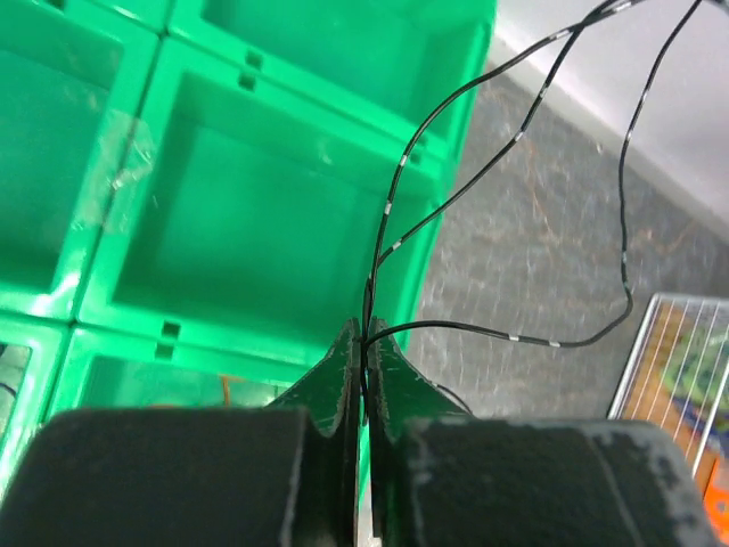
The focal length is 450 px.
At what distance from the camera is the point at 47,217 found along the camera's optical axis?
9.00 inches

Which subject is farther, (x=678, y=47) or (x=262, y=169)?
(x=678, y=47)

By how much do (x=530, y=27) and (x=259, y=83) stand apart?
241mm

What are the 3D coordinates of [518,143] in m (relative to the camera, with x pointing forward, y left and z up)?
(0.362, -0.120, 0.107)

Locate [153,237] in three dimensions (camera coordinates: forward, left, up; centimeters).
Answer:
(24.9, 12.3, 2.1)

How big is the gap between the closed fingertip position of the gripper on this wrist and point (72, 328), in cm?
11.6

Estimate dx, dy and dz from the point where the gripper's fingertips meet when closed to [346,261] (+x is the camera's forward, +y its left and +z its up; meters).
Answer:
(0.151, 0.014, 0.028)

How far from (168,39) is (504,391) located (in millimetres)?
336

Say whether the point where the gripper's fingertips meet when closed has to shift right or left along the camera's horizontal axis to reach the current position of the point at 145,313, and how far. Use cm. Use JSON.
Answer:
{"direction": "left", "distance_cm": 9.0}

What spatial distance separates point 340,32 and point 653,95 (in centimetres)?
25.9

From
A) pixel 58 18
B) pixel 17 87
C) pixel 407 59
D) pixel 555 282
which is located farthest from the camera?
pixel 555 282

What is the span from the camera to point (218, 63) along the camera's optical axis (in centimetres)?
18.7

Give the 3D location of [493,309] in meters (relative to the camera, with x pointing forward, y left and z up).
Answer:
(0.363, -0.099, -0.028)

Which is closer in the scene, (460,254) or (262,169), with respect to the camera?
(262,169)

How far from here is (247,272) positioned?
0.27 metres

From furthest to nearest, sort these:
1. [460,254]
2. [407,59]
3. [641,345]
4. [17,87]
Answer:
[641,345], [460,254], [407,59], [17,87]

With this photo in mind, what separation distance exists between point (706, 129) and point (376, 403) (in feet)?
1.42

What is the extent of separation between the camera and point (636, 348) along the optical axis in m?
0.44

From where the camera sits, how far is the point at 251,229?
0.27 m

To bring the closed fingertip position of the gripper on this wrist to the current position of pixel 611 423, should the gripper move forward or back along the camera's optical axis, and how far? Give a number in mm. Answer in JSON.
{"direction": "back", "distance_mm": 116}

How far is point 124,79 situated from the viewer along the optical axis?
17.2 cm

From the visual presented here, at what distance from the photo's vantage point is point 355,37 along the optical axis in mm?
288

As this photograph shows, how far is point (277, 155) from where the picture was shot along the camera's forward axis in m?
0.28

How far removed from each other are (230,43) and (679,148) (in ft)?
1.36

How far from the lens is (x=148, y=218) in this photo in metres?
0.25

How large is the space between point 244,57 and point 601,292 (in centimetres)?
37.0

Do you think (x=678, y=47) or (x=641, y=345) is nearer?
(x=678, y=47)
